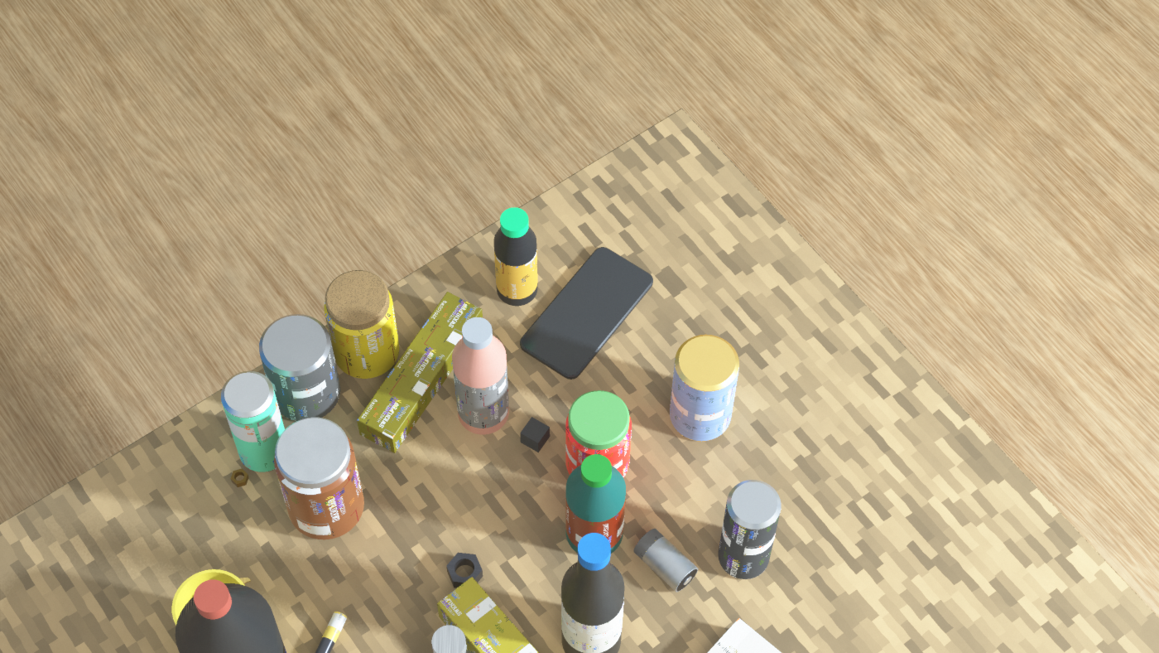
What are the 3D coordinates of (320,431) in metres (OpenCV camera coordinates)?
(-0.256, 0.104, 1.953)

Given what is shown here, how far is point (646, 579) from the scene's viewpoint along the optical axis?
2.023 meters

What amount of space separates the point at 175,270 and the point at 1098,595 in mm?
1776

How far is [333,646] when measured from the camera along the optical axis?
6.487ft

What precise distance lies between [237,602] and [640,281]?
669 millimetres

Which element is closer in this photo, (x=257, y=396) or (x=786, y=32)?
(x=257, y=396)

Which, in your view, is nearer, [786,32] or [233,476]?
[233,476]

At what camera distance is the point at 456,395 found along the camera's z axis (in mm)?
2065

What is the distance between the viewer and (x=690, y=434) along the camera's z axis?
82.23 inches

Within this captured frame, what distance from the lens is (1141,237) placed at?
331.7 centimetres

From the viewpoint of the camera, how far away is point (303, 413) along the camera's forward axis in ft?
6.849

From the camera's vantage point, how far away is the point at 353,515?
2.023 meters

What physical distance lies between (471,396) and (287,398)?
0.196 meters

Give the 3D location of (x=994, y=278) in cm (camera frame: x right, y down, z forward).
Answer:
(69.0, -8.0, 327.6)

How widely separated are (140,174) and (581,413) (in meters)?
1.602

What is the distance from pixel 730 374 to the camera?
200.3cm

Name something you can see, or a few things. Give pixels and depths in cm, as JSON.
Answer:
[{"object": "nut", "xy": [239, 473], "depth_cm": 207.5}]

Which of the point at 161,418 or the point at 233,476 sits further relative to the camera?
the point at 161,418
